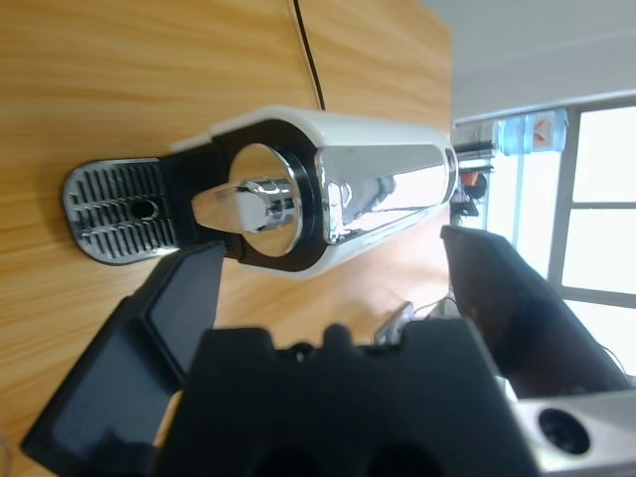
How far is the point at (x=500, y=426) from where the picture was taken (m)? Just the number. 0.041
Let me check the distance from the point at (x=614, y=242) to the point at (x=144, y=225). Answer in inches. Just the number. 94.7
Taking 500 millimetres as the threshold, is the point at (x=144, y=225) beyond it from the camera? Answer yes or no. No
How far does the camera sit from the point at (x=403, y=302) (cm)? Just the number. 79.5
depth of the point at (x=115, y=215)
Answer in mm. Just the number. 237
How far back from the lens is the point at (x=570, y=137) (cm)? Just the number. 174.2
